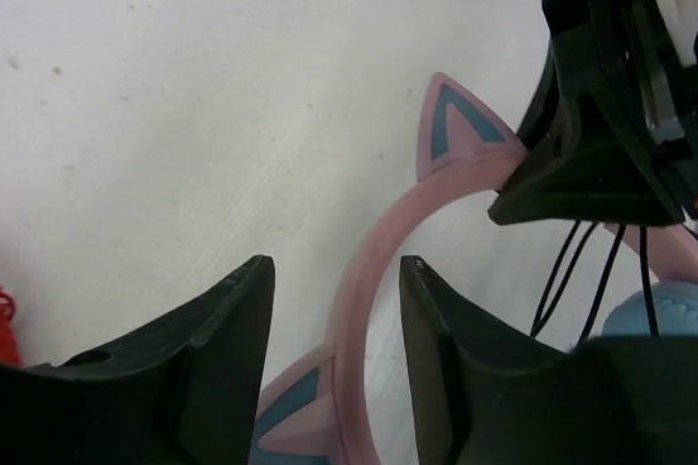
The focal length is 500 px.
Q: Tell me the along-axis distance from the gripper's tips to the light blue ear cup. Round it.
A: 2 cm
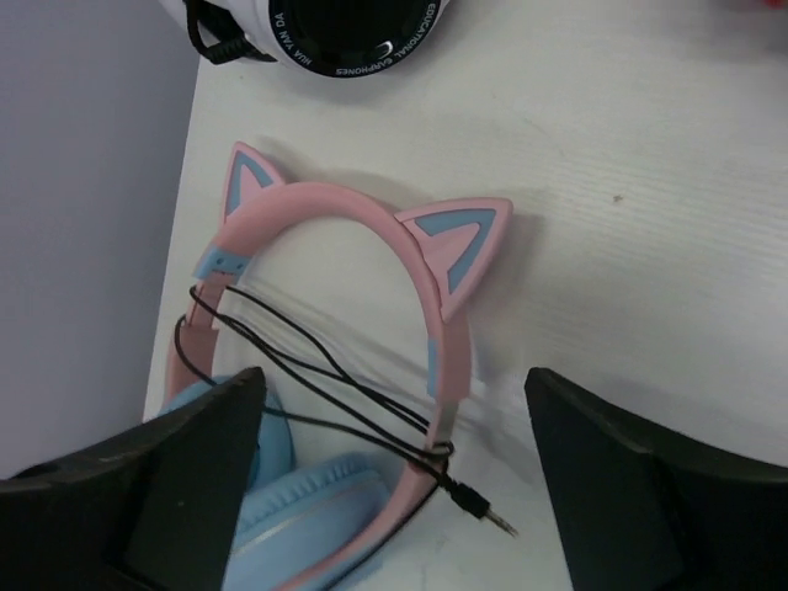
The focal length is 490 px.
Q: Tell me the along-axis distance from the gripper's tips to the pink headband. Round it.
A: 6 cm
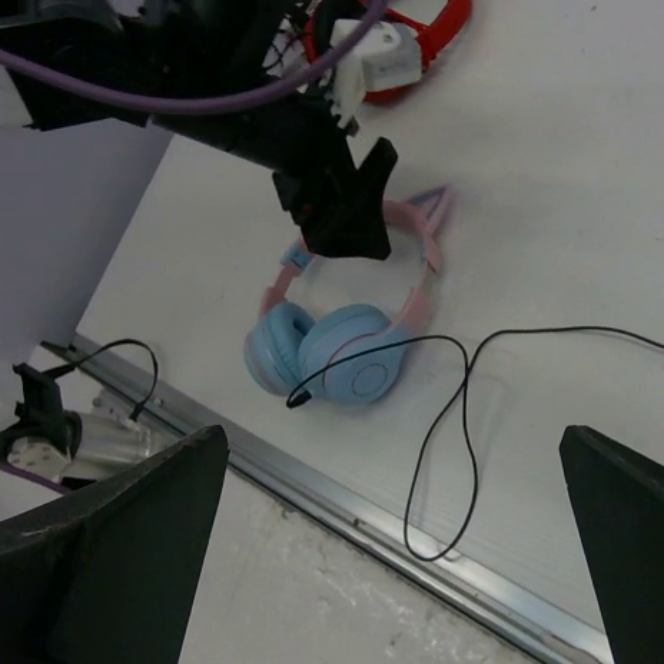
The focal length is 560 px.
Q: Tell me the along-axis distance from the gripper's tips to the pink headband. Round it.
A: 34 cm
